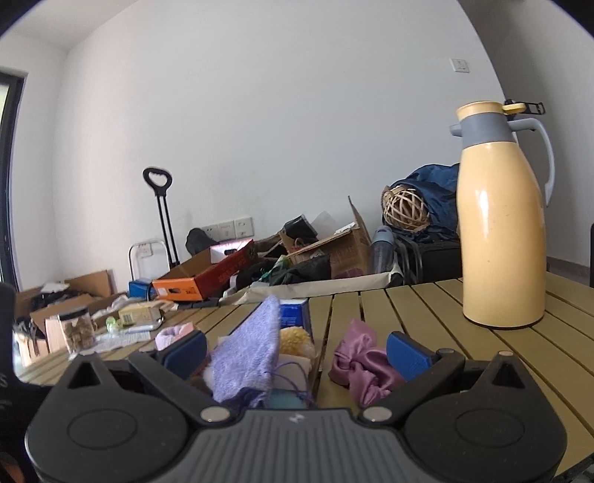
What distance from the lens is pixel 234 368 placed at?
218mm

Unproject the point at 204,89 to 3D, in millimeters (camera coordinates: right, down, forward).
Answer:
(-487, -917, 1145)

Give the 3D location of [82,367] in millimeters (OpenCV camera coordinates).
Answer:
(-70, 32, 65)

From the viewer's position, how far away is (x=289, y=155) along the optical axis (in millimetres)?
1154

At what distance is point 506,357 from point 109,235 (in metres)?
1.772

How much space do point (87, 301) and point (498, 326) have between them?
185.1cm

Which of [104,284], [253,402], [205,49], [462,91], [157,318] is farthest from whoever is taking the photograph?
[104,284]

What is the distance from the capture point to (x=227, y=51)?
1087mm

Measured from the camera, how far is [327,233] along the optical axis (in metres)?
1.062

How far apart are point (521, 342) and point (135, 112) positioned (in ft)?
6.062

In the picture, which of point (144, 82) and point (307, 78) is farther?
point (144, 82)

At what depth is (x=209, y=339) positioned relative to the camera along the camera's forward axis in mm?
479

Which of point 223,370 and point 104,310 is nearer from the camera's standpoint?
point 223,370

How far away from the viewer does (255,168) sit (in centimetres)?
118.6

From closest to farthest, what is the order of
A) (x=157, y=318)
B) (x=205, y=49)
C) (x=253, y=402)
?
(x=253, y=402)
(x=157, y=318)
(x=205, y=49)

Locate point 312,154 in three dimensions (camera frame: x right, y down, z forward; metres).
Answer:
(0.061, -0.498, 1.139)

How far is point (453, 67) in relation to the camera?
37.42 inches

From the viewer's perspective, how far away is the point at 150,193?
1.282 metres

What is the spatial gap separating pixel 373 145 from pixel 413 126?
0.223 metres

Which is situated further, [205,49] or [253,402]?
[205,49]

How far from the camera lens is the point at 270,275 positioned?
816mm

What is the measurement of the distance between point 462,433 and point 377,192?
3.860ft

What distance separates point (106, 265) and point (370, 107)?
1.687 meters
